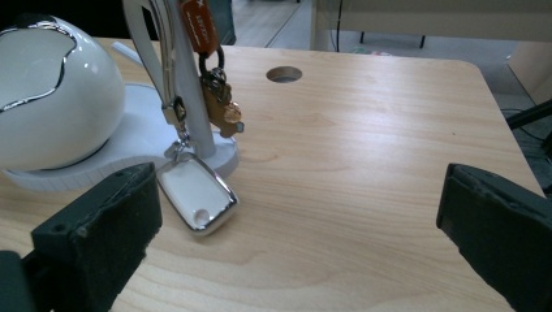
[INFO] depth of the point at x=468, y=124: 29 cm
[INFO] nearest to cam (the point at x=176, y=17|the point at x=108, y=70): the point at x=176, y=17
[INFO] the point at x=324, y=43 camera range: 158 cm
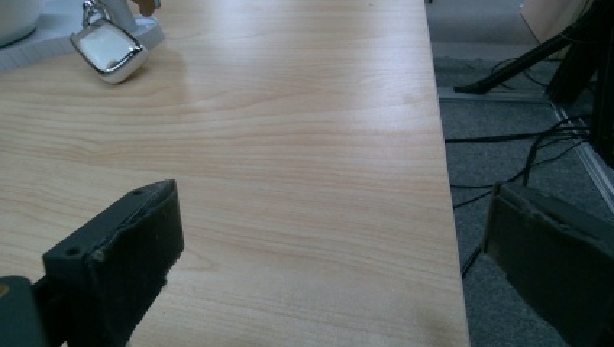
[INFO] depth of the point at x=22, y=145: 21 cm
[INFO] nearest to cam (the point at x=89, y=232|the point at x=239, y=44): the point at x=89, y=232
[INFO] the point at x=317, y=23 camera range: 30 cm
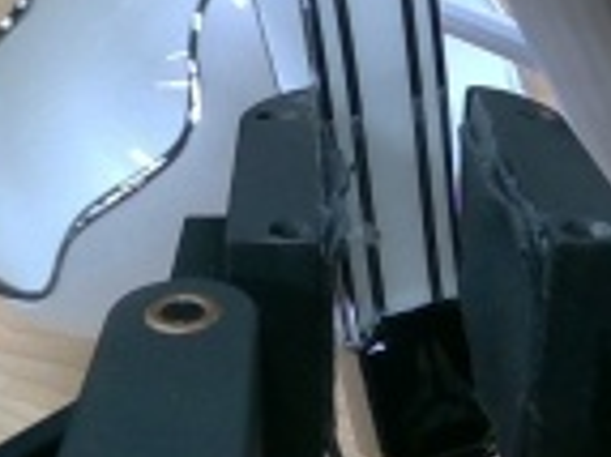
[INFO] depth of the point at x=147, y=271: 22 cm
[INFO] nearest to cam (the point at x=408, y=53|the point at x=113, y=168): the point at x=408, y=53
[INFO] the point at x=74, y=36 camera range: 30 cm
